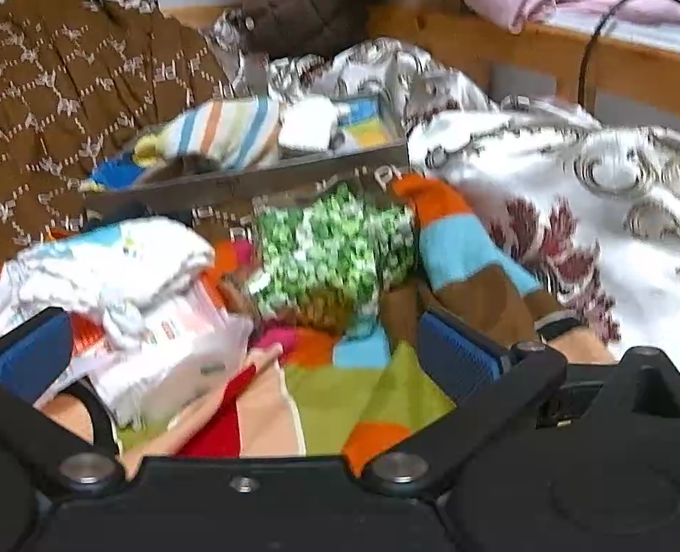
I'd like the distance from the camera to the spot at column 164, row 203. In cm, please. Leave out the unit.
61.9
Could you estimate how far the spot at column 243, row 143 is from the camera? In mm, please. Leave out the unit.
643
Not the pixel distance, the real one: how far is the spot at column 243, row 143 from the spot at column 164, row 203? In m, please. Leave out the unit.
0.127
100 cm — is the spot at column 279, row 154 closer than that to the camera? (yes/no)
yes
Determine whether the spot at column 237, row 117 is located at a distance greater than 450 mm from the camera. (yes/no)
yes
